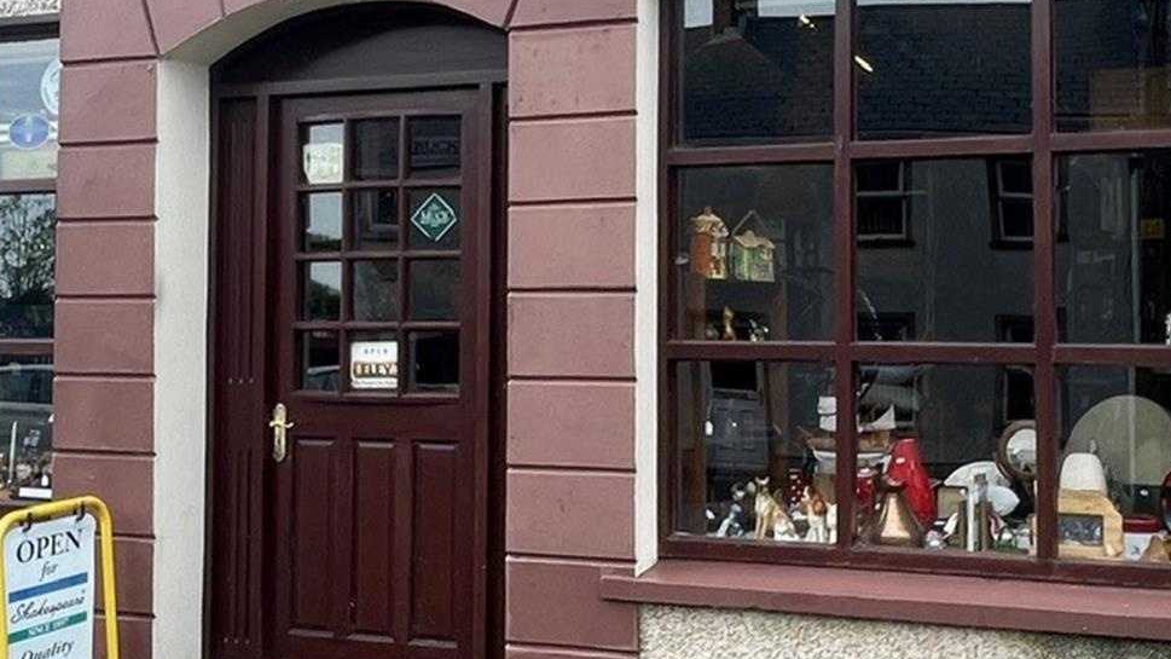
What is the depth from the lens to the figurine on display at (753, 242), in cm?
511.7
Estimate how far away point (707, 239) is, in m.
5.176
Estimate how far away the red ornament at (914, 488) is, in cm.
497.3
